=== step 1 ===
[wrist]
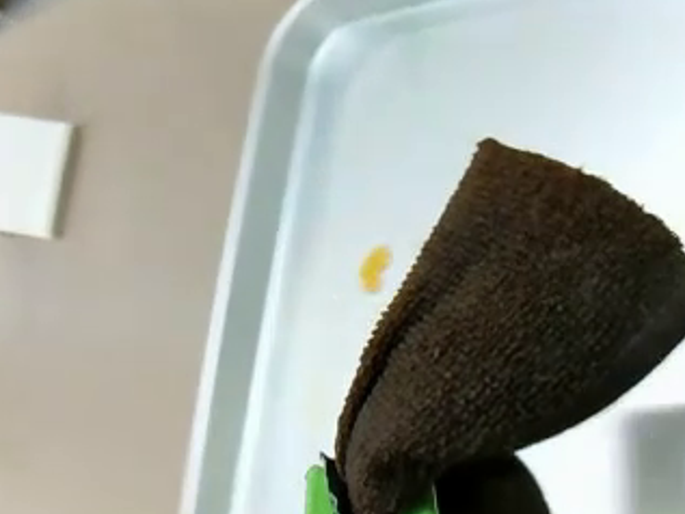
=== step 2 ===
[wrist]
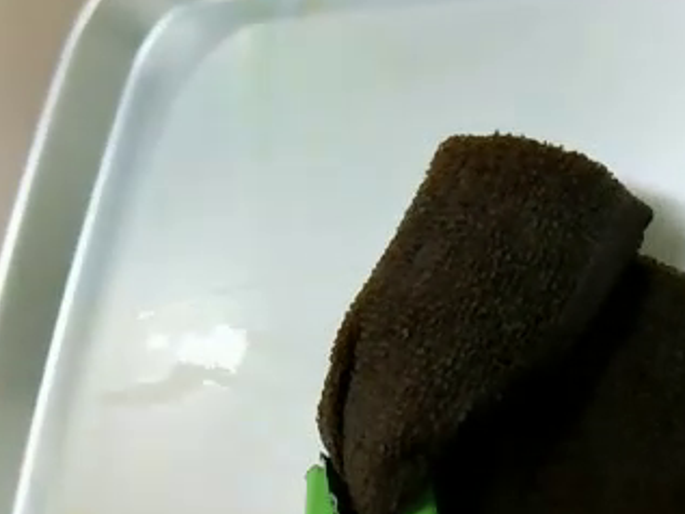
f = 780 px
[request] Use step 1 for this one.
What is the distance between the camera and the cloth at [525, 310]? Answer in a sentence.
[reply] The photo places the cloth at [525, 310] at a depth of 12.5cm.
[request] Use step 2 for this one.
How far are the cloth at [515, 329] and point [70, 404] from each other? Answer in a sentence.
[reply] As the crow flies, the cloth at [515, 329] to point [70, 404] is 22.1cm.
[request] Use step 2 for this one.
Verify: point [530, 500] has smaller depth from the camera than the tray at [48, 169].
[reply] yes
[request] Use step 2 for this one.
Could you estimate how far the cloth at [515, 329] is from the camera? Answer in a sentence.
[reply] Along the camera's viewing axis, the cloth at [515, 329] is 12.3cm out.
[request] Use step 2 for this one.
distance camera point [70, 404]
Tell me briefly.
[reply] In camera coordinates, point [70, 404] has a depth of 29.3cm.
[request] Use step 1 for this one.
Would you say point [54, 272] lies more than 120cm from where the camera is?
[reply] no
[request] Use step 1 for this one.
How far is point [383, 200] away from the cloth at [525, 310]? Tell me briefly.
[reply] Point [383, 200] and the cloth at [525, 310] are 29.2cm apart.
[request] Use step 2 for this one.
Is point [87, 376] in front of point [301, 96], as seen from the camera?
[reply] no
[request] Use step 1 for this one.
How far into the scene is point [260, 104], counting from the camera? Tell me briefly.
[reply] The camera sees point [260, 104] at a depth of 46.1cm.
